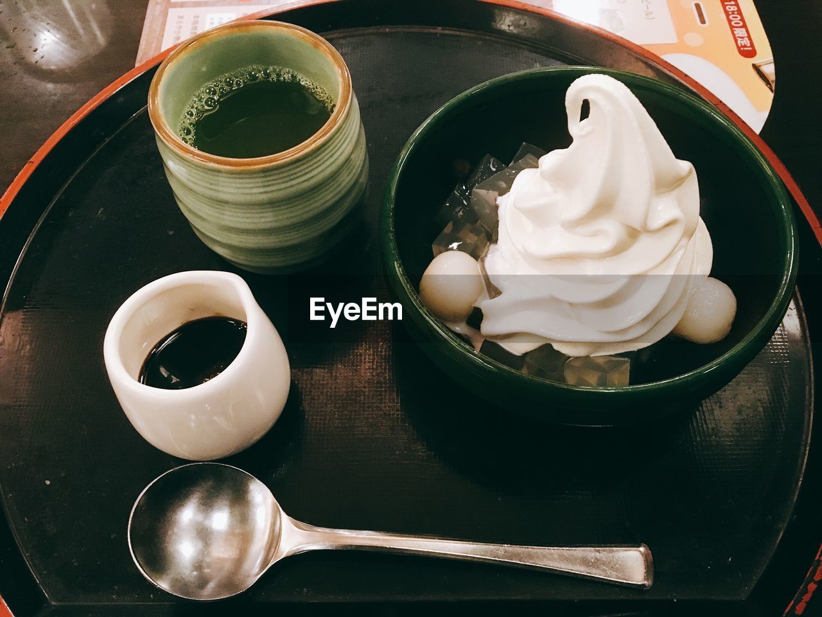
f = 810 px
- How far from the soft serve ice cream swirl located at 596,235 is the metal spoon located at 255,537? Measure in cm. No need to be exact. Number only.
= 13
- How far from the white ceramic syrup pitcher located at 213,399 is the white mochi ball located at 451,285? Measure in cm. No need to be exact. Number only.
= 8
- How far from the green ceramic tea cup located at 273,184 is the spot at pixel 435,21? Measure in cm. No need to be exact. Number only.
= 15
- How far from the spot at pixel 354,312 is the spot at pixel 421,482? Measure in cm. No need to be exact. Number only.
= 6
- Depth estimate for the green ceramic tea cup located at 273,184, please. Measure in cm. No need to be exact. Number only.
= 23
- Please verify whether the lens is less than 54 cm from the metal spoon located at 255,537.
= yes
